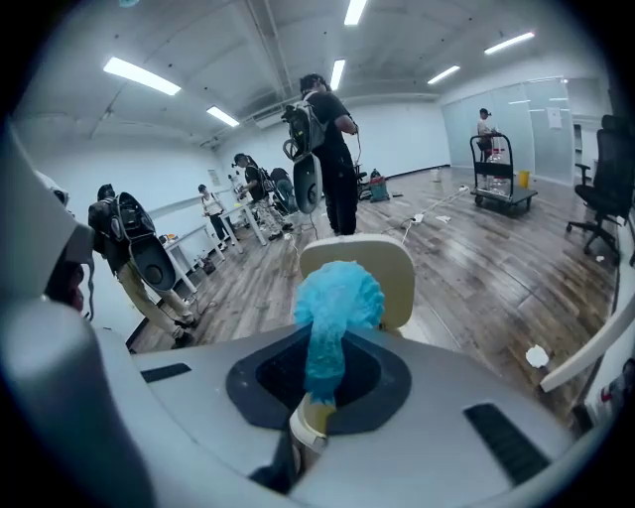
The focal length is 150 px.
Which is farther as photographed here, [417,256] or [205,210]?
[205,210]

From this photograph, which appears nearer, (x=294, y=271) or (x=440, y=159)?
(x=294, y=271)

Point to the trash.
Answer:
(337, 297)

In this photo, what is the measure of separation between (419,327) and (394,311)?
0.578m

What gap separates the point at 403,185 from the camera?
329.2cm

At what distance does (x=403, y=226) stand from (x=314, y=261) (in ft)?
5.251

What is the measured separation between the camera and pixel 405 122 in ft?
12.551

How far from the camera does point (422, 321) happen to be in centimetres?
64.1

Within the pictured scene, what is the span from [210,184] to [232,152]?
1374 millimetres

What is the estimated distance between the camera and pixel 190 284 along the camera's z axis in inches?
63.89

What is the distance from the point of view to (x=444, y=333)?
21.02 inches

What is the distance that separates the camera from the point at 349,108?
12.086 feet

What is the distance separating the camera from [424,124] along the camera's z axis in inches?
148.81

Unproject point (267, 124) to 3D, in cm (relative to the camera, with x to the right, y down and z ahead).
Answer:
(-166.5, -369.2, 362.7)

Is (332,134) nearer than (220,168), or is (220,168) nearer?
(332,134)

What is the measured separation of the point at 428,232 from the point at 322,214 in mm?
2106

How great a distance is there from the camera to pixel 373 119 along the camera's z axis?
12.579 ft

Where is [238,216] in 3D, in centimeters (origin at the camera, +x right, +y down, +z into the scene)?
(-265.2, -93.7, 432.2)
